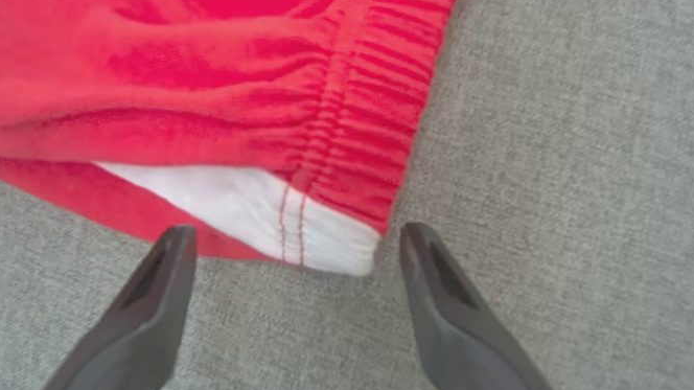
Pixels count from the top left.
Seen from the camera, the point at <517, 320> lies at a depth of 0.11 m.
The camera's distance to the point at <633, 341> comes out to 0.10 m.
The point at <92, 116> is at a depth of 0.11 m.
